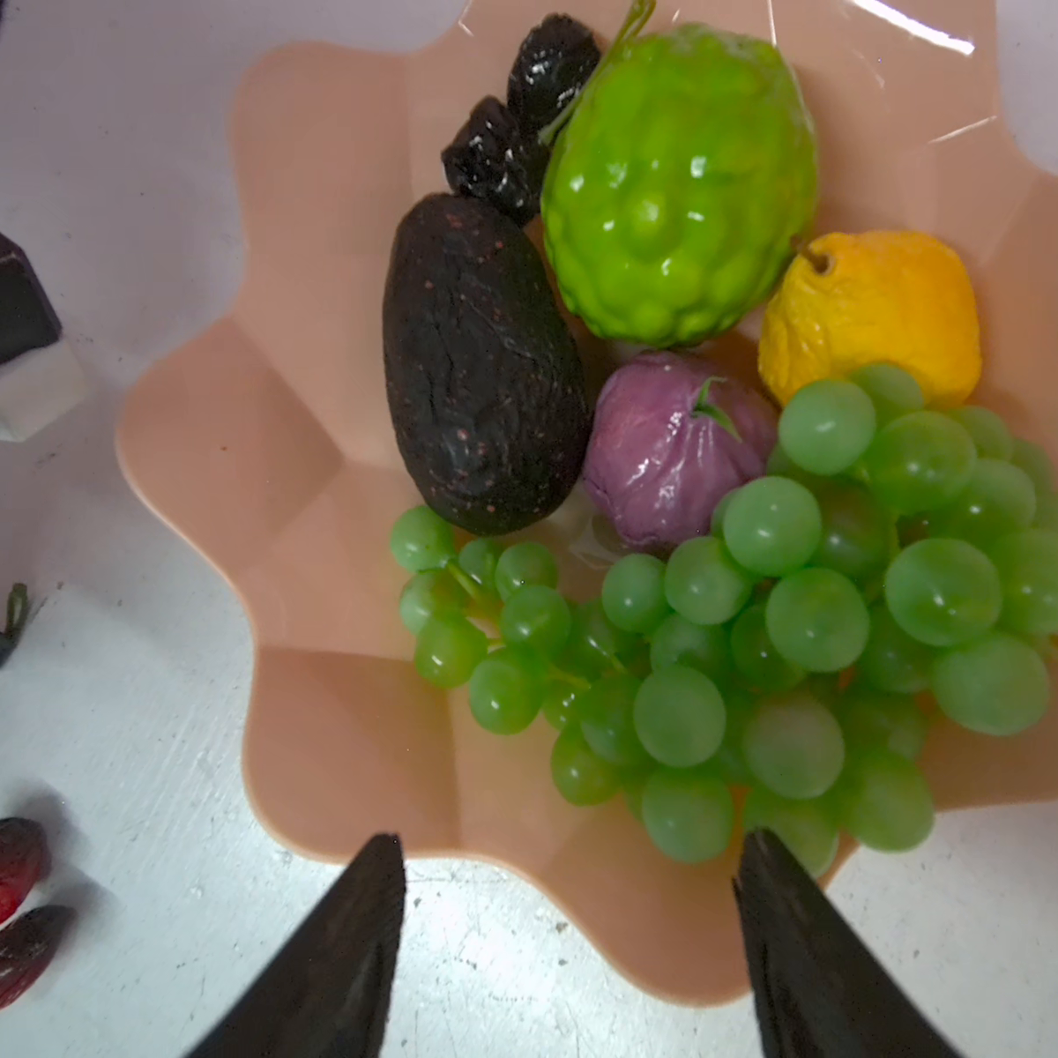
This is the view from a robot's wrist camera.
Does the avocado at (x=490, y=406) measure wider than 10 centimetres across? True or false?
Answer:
false
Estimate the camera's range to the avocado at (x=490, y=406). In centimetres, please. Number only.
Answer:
14.7
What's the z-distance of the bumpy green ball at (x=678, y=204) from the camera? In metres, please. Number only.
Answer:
0.130
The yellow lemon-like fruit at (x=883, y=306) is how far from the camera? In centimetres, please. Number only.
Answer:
13.1
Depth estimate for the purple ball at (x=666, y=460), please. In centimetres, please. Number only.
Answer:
14.6
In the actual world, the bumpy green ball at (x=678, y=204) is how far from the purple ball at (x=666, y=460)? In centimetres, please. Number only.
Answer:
5.4
